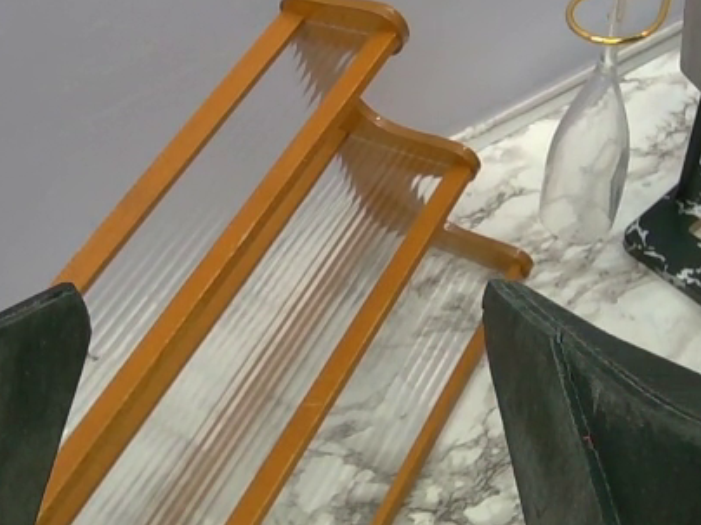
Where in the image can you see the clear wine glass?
(589, 142)

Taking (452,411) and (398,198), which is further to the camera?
(398,198)

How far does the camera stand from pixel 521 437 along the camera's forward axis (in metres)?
0.129

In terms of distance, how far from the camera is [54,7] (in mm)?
503

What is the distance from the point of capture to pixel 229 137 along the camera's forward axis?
49.1 cm

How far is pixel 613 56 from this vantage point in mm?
420

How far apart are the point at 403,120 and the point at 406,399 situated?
30.3cm

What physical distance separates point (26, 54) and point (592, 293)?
538mm

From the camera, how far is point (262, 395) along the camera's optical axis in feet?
2.220

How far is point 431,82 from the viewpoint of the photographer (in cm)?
72.4

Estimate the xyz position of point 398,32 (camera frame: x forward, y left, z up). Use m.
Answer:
(0.464, -0.033, 0.160)

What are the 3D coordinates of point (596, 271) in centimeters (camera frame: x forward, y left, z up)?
(65.9, -23.3, -0.7)

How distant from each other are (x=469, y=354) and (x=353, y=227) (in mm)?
195

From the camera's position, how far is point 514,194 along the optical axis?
2.387 feet

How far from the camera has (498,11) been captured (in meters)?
0.687

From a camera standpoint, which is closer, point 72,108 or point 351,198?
point 72,108

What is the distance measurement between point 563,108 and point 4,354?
753mm

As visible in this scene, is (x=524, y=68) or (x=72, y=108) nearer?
(x=72, y=108)
